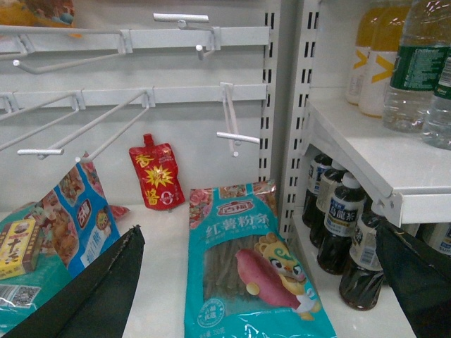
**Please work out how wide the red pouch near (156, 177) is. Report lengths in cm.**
Something like 9 cm.

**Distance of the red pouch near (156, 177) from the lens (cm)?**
62 cm from the camera.

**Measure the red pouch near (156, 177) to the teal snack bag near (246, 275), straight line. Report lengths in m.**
That's roughly 0.31 m.

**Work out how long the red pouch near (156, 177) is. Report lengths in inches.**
7 in.

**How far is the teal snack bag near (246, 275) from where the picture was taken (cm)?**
Roughly 43 cm.

